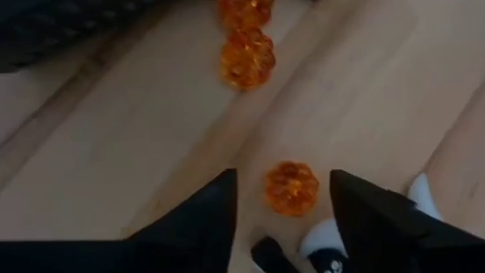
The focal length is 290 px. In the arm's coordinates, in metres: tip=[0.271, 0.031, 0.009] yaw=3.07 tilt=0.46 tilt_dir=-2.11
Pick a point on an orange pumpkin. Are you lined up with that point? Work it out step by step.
Orange pumpkin: pixel (291, 188)
Spot straight below the gripper: (284, 182)
Error right in the image ≈ 0.003 m
Error up in the image ≈ -0.003 m
Image right, in the arm's axes = (cos(yaw), sin(yaw)) = (cos(3.07), sin(3.07)) = (-0.997, 0.072)
Image up, in the arm's axes = (-sin(yaw), cos(yaw)) = (-0.072, -0.997)
Move = error right × image right + error up × image up = 0.003 × (-0.997, 0.072) + (-0.003) × (-0.072, -0.997) = (-0.003, 0.003) m
Goal = tip + move = (0.271, 0.031) + (-0.003, 0.003) = (0.268, 0.034) m
Length of the move = √((-0.003)² + 0.003²) = 0.004 m
Lined up (within 0.02 m)? 0.004 < 0.02, so yes
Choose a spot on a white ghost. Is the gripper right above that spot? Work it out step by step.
White ghost: pixel (325, 237)
Spot straight below the gripper: (284, 182)
Error right in the image ≈ 0.020 m
Error up in the image ≈ -0.025 m
Image right, in the arm's axes = (cos(yaw), sin(yaw)) = (cos(3.07), sin(3.07)) = (-0.997, 0.072)
Image up, in the arm's axes = (-sin(yaw), cos(yaw)) = (-0.072, -0.997)
Move = error right × image right + error up × image up = 0.020 × (-0.997, 0.072) + (-0.025) × (-0.072, -0.997) = (-0.018, 0.026) m
Goal = tip + move = (0.271, 0.031) + (-0.018, 0.026) = (0.253, 0.057) m
Length of the move = √((-0.018)² + 0.026²) = 0.032 m
Lined up (within 0.02 m)? 0.032 ≥ 0.02, so no
